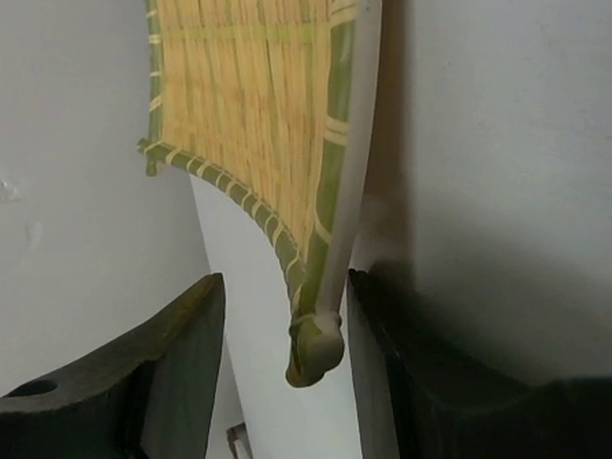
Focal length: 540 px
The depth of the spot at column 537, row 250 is 0.084 m.
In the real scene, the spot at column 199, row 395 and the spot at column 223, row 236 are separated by 0.218 m, point to point.
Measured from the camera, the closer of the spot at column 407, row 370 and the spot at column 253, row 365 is the spot at column 407, row 370.
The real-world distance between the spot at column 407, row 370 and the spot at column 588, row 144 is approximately 0.040 m.
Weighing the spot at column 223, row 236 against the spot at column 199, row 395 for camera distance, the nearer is the spot at column 199, row 395.
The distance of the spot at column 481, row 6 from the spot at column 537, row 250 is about 0.038 m.
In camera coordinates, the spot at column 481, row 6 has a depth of 0.079 m.
